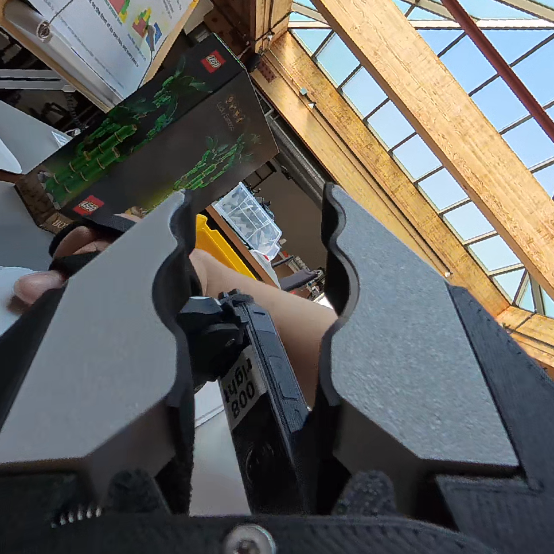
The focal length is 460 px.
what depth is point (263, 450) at 22.8 centimetres.
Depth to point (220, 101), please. 46.0 centimetres.
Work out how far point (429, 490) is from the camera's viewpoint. 6.5 centimetres.
